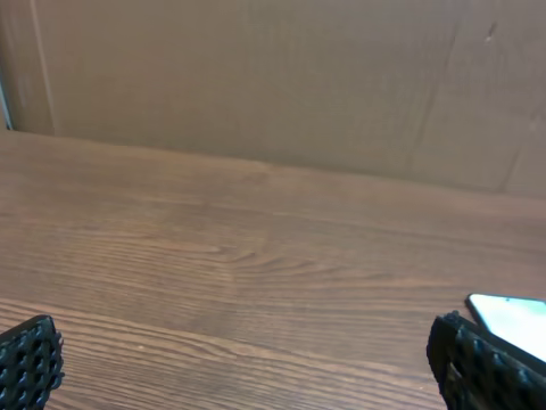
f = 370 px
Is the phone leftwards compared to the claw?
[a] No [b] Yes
a
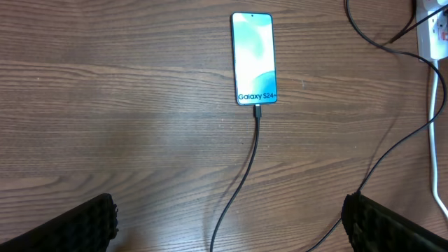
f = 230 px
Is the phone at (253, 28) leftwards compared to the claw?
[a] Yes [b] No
b
